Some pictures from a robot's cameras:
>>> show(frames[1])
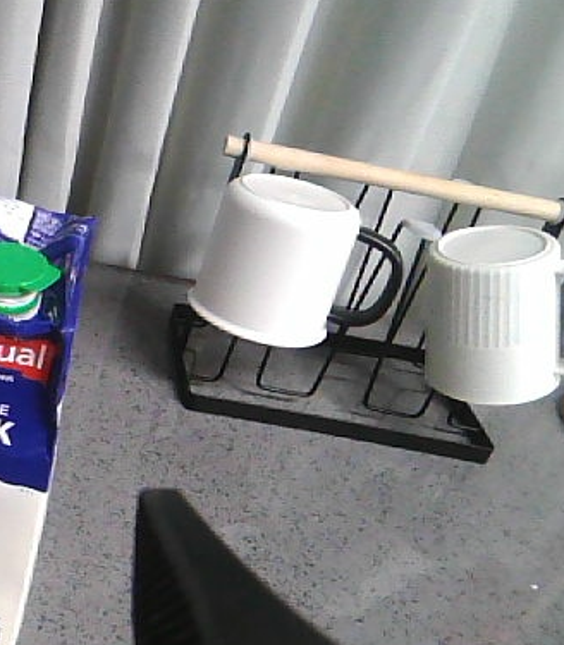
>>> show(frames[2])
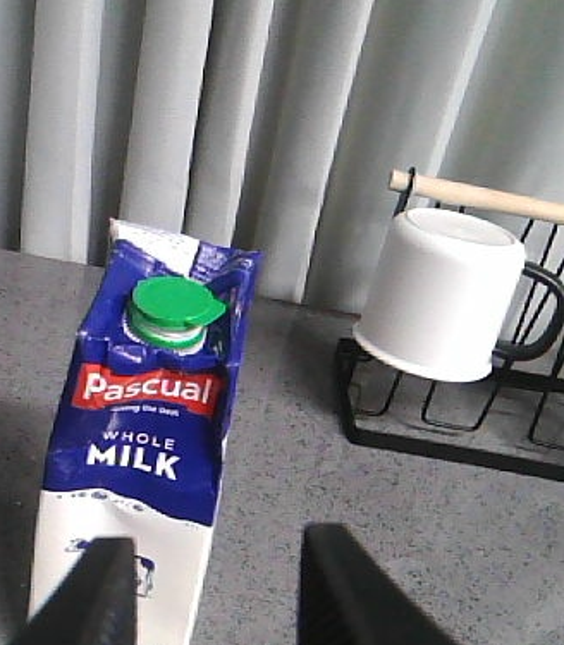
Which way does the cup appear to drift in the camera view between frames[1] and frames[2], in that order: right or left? right
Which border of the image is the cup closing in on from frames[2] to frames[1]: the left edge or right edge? left edge
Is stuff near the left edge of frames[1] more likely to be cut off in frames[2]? no
